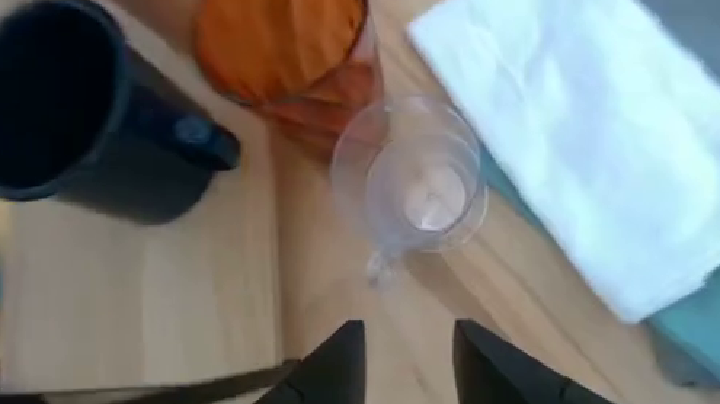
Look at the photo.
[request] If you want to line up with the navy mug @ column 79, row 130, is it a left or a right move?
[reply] left
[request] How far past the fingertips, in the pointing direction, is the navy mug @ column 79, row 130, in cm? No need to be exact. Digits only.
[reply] 20
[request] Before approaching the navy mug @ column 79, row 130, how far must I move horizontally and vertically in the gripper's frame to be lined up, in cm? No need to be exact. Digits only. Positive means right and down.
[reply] -19, -3
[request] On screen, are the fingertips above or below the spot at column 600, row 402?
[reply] above
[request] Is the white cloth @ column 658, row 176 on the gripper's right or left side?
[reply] right
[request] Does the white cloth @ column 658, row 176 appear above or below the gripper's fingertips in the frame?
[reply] above
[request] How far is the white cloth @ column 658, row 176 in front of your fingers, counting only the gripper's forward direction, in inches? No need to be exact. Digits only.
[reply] 6
